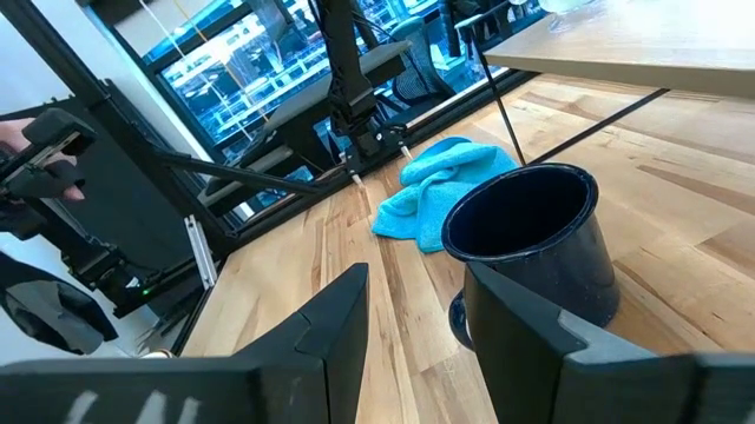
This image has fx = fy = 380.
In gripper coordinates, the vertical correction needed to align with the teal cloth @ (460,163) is 0.061m down.
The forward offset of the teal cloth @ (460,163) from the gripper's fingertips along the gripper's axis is 0.402m.
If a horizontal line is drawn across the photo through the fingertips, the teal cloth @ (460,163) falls above it.
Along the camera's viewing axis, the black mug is 0.302m out.
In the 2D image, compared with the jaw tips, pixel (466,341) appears lower.
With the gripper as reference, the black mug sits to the right.
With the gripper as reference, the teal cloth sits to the right.
